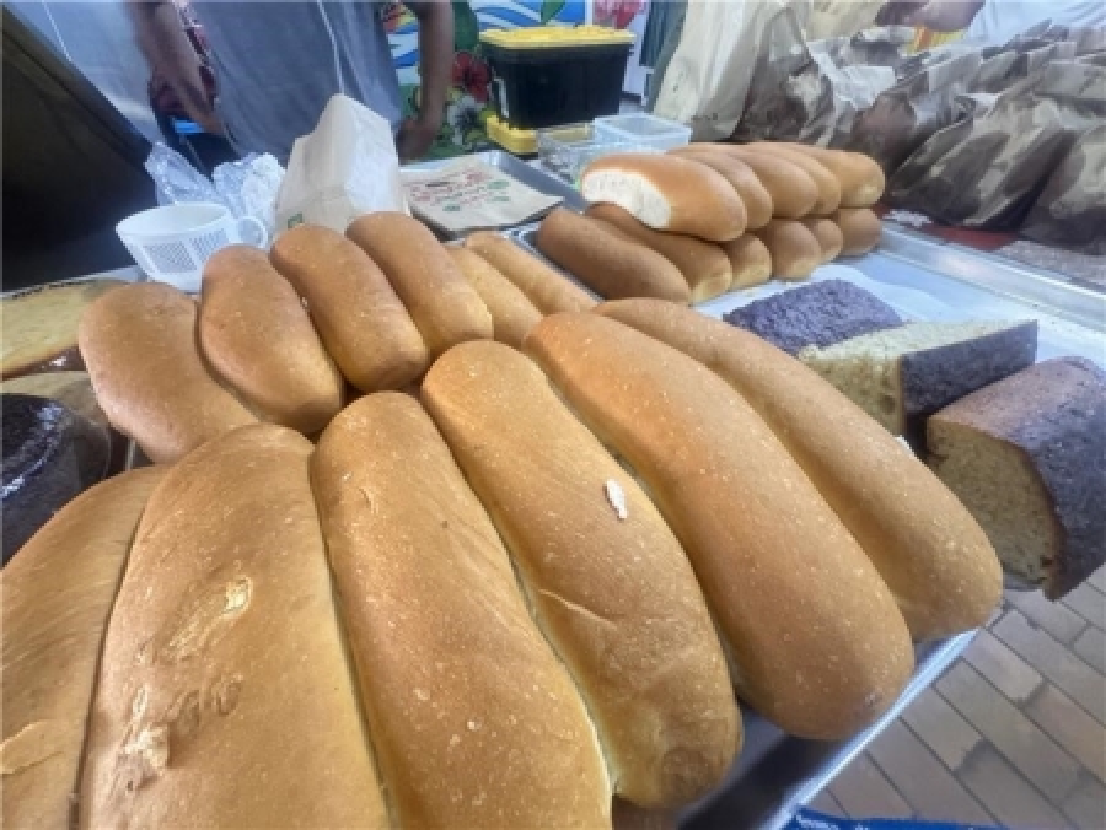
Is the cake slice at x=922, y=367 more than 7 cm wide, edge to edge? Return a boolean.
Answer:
True
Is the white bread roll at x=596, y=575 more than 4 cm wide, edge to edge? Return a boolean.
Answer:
True
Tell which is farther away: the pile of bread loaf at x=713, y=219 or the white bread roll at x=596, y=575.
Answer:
The pile of bread loaf.
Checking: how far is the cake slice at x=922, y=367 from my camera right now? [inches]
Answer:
22 in.
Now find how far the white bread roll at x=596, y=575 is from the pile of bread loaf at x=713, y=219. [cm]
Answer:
53 cm.
